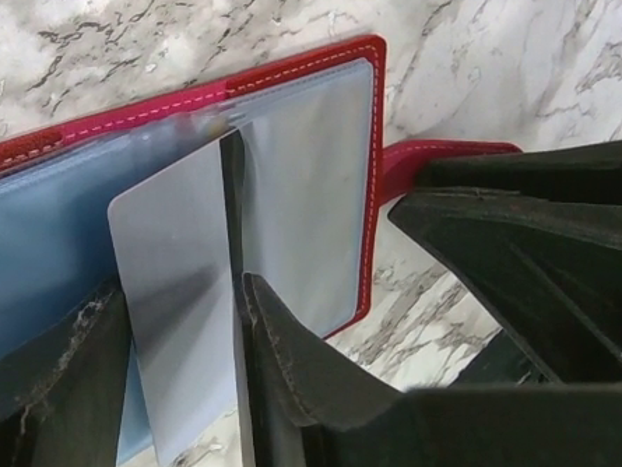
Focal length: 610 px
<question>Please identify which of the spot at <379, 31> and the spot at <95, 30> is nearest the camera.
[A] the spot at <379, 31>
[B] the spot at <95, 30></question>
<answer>[B] the spot at <95, 30></answer>
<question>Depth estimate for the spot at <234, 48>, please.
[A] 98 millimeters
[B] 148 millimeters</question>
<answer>[B] 148 millimeters</answer>
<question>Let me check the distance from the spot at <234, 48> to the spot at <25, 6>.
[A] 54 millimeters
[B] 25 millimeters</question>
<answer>[A] 54 millimeters</answer>
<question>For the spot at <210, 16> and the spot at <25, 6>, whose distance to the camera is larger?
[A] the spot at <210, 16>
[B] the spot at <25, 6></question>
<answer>[A] the spot at <210, 16></answer>
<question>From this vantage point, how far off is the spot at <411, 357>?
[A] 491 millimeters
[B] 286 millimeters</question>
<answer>[B] 286 millimeters</answer>
